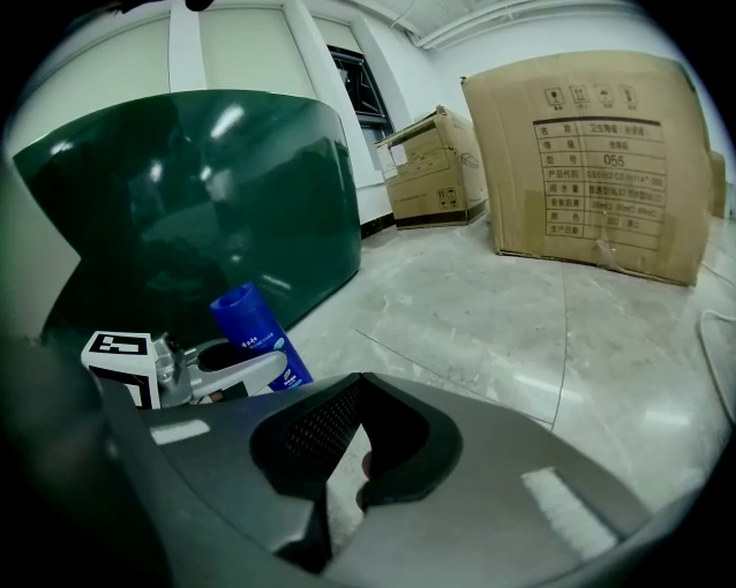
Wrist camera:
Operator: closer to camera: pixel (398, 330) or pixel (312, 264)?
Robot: Pixel (398, 330)
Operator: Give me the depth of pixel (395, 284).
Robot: 16.9 inches
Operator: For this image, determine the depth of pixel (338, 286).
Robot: 19.4 inches
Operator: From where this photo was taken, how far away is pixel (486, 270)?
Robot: 13.8 inches
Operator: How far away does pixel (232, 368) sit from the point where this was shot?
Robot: 5.2 inches
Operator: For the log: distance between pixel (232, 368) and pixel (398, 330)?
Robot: 9.3 inches
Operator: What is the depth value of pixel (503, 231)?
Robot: 13.6 inches
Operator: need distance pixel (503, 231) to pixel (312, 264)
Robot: 18.5 inches
